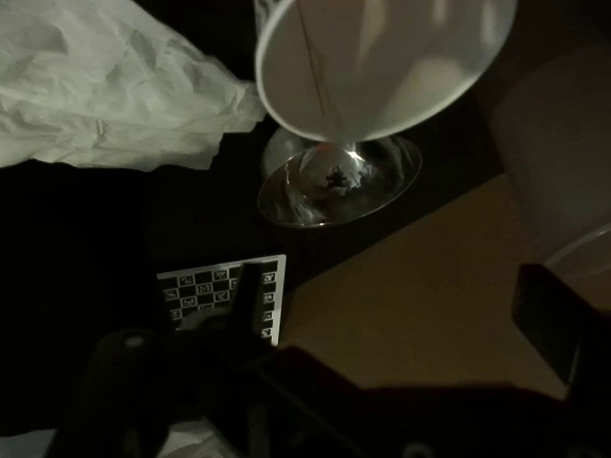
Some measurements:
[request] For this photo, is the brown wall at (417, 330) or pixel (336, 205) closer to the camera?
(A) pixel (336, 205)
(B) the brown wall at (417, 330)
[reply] A
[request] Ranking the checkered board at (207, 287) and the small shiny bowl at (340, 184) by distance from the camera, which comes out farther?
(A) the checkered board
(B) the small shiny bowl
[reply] A
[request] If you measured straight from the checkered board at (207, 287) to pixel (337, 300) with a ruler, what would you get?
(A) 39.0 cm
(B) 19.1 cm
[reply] B
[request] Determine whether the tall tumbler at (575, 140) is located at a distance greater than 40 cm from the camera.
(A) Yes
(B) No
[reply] B
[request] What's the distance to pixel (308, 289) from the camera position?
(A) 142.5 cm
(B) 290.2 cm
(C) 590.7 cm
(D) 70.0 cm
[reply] D
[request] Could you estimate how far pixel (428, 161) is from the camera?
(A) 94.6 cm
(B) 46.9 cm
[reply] B
